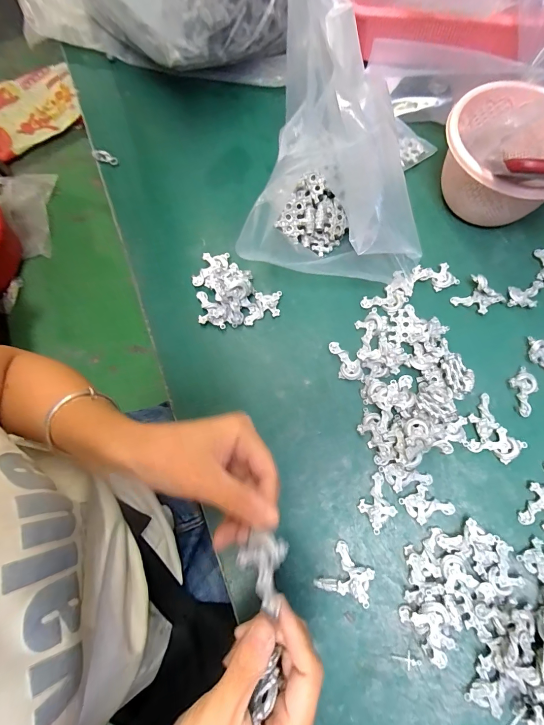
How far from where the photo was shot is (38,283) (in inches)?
50.55

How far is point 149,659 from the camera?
1.163ft

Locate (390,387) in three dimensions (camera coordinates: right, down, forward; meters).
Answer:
(0.117, 0.025, 0.326)

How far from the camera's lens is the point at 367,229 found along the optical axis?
33.0 centimetres

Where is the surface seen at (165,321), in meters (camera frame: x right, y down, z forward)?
(-0.114, -0.044, 0.386)

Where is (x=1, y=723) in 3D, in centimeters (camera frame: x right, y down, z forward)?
(-13.2, 17.8, 18.0)

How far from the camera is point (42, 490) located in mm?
246

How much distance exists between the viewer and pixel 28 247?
1304 mm

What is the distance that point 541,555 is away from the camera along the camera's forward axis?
28.5 centimetres

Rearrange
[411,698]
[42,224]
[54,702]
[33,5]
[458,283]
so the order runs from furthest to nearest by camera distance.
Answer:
[42,224] > [33,5] > [458,283] > [411,698] > [54,702]

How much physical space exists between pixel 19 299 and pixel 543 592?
1.533 metres

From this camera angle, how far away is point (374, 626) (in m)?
0.284

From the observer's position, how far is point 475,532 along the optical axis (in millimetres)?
290

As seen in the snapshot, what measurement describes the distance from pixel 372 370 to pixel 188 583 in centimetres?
32.5

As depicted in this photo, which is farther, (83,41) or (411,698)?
(83,41)

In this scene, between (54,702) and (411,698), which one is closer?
(54,702)

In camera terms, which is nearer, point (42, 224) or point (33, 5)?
point (33, 5)

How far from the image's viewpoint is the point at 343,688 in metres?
0.273

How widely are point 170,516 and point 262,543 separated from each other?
0.790 ft

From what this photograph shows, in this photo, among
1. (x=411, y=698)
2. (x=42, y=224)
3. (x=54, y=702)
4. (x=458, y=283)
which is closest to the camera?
(x=54, y=702)

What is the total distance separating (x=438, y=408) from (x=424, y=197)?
0.906 feet

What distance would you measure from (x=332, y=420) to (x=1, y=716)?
0.277 m

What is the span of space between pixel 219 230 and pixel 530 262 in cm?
37.5
